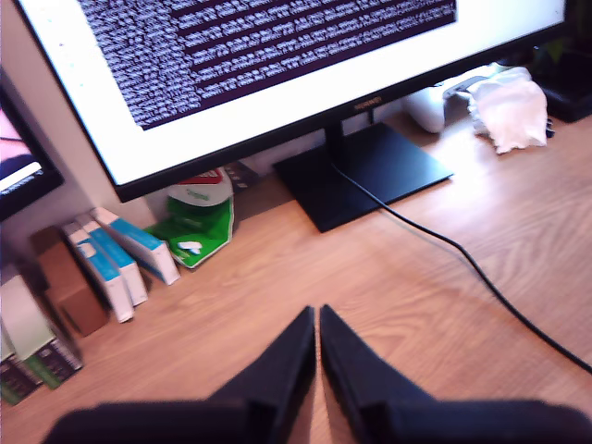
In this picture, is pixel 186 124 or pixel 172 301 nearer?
pixel 186 124

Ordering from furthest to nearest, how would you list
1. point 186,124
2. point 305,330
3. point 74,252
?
point 74,252 > point 186,124 > point 305,330

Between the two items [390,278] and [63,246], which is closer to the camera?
[390,278]

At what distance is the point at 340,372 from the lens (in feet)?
0.295

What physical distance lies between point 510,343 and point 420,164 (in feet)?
0.898

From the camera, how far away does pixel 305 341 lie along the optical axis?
0.106 m

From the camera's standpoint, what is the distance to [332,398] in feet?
0.342

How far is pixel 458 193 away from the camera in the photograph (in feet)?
1.624

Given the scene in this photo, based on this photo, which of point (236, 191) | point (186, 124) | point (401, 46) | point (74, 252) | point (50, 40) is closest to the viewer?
point (50, 40)

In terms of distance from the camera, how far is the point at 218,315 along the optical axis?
1.382 feet

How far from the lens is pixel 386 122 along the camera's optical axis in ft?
2.180

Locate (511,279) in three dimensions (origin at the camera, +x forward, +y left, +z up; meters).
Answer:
(0.385, -0.188, -0.045)

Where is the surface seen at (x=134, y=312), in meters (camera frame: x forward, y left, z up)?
(0.448, 0.183, -0.087)

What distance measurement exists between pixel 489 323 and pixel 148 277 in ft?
1.194

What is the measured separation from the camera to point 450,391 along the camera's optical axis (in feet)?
1.041

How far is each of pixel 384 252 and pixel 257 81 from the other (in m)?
0.216

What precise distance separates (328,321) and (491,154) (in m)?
0.499

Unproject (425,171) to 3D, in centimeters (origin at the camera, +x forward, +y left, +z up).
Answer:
(53.2, -15.2, 7.5)

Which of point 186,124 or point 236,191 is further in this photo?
point 236,191

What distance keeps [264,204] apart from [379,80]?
215 millimetres

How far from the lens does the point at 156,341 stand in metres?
0.410

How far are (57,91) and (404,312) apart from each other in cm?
41.4

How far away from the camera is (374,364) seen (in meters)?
0.092
